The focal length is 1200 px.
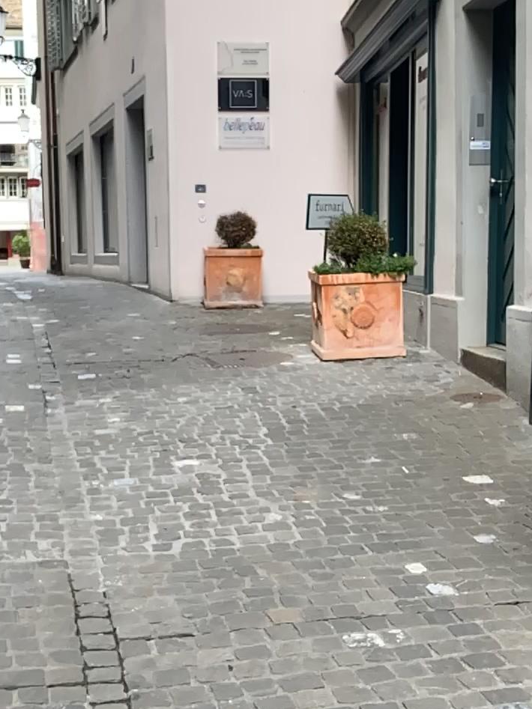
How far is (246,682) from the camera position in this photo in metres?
3.08

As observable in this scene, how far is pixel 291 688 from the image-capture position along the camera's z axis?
304 centimetres

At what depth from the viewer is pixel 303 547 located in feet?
13.4

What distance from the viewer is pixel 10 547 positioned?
4.09 metres

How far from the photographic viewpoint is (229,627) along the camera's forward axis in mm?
3449

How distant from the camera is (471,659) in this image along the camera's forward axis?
3169 millimetres
